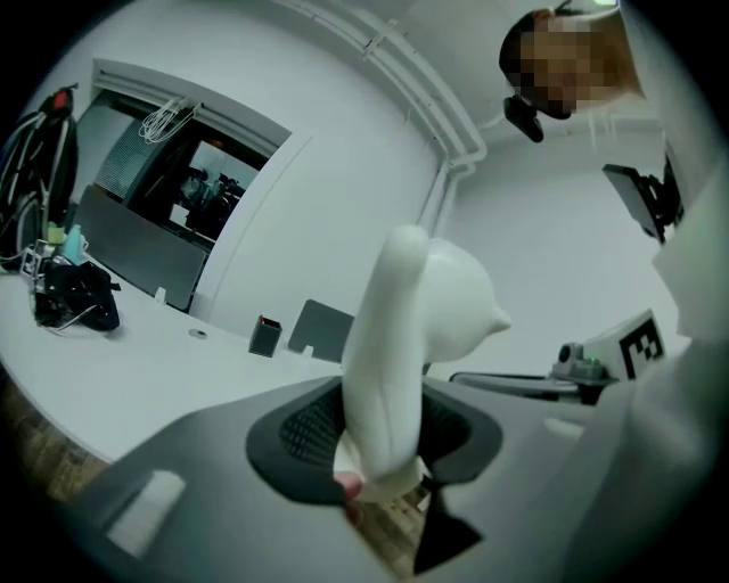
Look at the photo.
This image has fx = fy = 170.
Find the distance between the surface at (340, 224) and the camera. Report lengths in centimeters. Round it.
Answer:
~98 cm
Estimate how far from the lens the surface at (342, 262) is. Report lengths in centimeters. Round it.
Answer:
~102 cm
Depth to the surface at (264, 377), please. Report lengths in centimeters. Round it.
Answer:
~43 cm
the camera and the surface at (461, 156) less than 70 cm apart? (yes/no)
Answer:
no
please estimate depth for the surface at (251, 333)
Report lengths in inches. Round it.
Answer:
~31 in
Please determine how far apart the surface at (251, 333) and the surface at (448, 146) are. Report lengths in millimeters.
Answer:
~2208 mm
